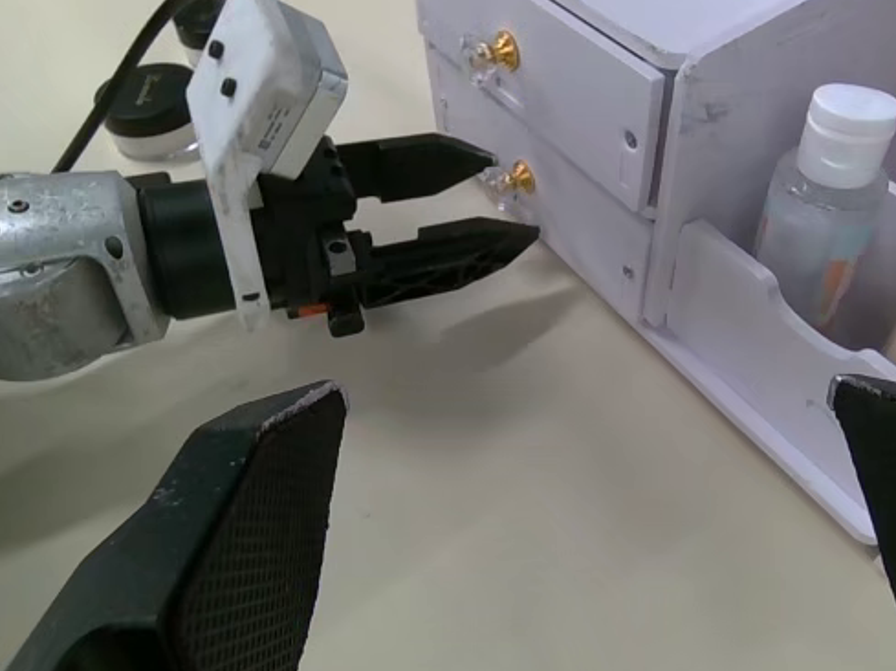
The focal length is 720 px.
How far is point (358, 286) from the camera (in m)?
0.243
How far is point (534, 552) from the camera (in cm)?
22.9
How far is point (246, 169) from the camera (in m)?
0.209
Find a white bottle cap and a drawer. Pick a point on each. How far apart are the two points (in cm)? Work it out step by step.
White bottle cap: pixel (851, 123), depth ≈ 18.0 cm
Drawer: pixel (603, 241), depth ≈ 26.8 cm
Offset across the image ≈ 5.6 cm
Depth offset = 26.8 - 18.0 = 8.8 cm
Total distance = √(offset across the image² + depth offset²) = √(5.6² + 8.8²) = 10.4 cm
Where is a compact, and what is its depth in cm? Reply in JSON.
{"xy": [147, 121], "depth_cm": 35.4}
